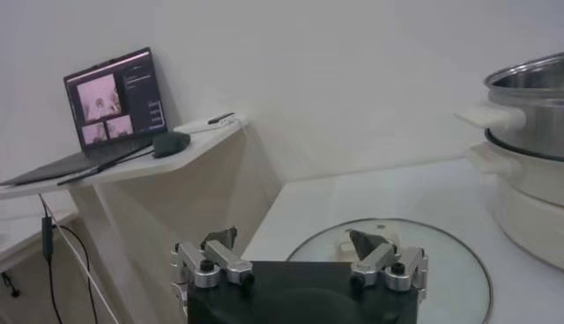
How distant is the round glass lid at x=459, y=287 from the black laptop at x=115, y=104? 942 mm
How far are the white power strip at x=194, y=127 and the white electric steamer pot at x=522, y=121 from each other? 656 mm
